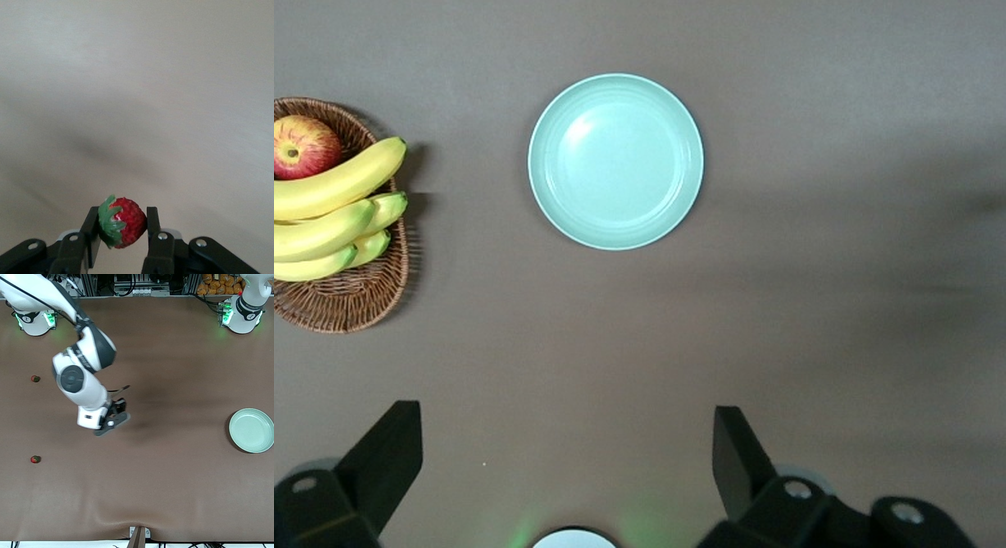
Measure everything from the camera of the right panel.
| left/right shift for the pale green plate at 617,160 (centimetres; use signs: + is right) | +3 |
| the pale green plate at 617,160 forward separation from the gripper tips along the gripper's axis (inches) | 17 |
